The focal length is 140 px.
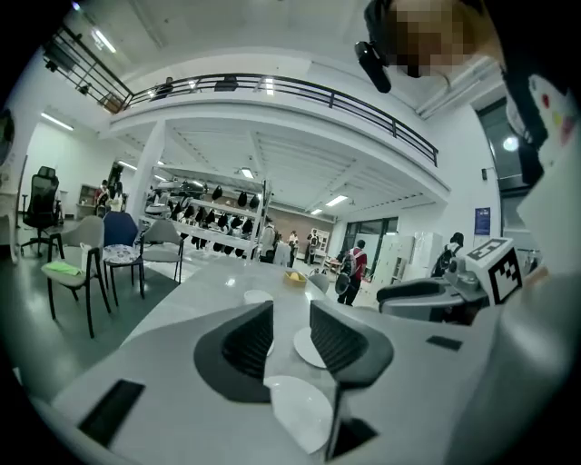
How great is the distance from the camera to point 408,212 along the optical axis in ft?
8.92

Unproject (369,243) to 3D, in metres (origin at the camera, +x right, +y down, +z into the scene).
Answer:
(2.529, 0.287, 4.046)

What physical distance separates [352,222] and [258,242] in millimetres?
3568

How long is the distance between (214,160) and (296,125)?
9.619 feet

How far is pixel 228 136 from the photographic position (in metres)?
2.22

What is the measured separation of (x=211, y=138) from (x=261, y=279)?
3118 millimetres

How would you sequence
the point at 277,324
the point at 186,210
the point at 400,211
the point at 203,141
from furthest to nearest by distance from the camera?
1. the point at 400,211
2. the point at 203,141
3. the point at 186,210
4. the point at 277,324

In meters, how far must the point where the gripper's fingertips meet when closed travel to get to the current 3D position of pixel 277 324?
0.36

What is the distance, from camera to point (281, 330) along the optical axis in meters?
0.37

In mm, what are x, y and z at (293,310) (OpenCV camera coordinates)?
(14, 295, 498)

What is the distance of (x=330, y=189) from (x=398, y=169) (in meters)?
1.91

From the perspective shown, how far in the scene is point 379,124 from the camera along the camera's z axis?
1761mm

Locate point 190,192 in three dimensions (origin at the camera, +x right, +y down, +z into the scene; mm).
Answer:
(-1314, -565, 1534)

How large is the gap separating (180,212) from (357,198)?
14.225 feet

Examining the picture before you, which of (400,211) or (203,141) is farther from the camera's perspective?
(400,211)

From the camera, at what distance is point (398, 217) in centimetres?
303.4

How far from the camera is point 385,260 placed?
2.74 m

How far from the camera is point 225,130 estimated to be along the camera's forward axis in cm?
201.3

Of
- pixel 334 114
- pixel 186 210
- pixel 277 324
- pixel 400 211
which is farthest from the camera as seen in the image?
pixel 400 211

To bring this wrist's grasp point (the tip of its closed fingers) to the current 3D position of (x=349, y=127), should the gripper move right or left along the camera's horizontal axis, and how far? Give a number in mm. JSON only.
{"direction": "right", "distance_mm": 801}

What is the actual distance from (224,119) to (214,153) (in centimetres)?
181.5

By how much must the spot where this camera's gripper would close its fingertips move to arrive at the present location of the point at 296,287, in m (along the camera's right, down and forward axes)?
(0.028, 0.242, 0.632)

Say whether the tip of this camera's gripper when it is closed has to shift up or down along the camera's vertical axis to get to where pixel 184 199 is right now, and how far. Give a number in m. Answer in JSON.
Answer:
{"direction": "up", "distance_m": 0.507}

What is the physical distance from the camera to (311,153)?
236.8 centimetres

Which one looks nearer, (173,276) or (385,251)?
(173,276)

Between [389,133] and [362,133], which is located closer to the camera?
[362,133]

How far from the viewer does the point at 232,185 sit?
2076 mm
